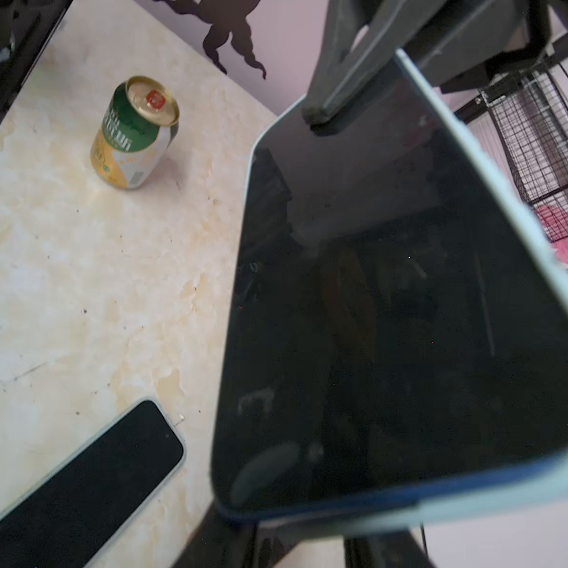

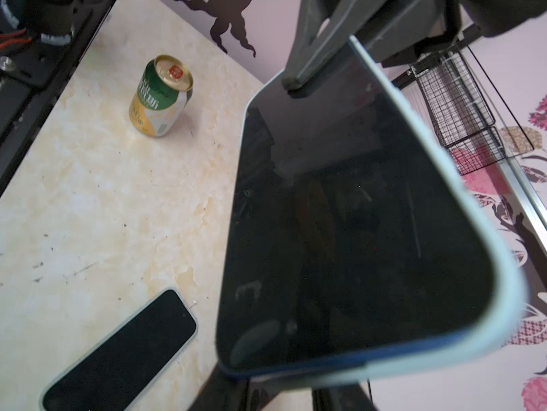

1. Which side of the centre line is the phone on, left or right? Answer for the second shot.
Left
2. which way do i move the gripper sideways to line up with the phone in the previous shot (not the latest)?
Left
